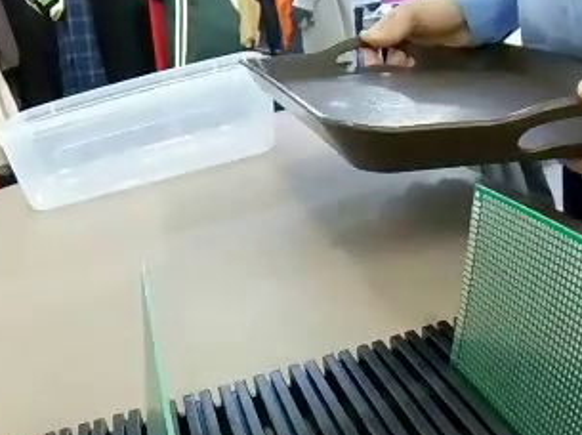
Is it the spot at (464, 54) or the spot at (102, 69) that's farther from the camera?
spot at (102, 69)

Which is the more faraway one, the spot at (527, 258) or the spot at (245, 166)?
spot at (245, 166)

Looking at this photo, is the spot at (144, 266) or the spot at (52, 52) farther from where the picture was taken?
spot at (52, 52)

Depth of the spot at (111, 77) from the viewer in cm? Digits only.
188.5

